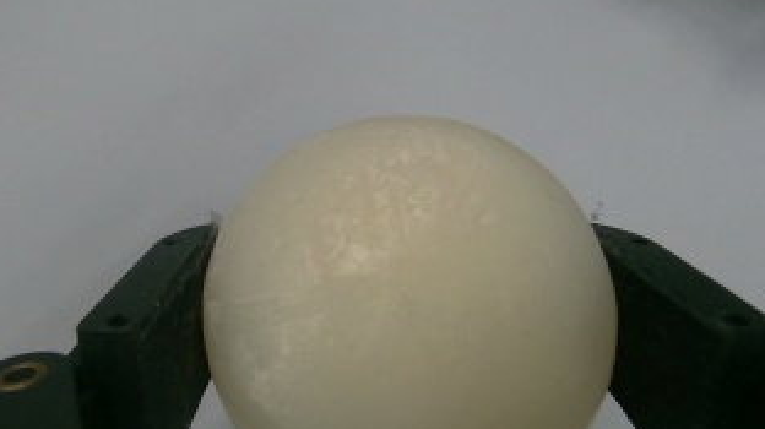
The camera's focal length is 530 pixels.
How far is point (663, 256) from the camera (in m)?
0.083
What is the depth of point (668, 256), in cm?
8.3
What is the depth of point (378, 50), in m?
0.194
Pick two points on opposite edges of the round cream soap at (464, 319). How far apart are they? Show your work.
Physical size: about 6.0 cm
Edges: (204, 319), (614, 319)
Apparent size = 614 - 204 = 410 px
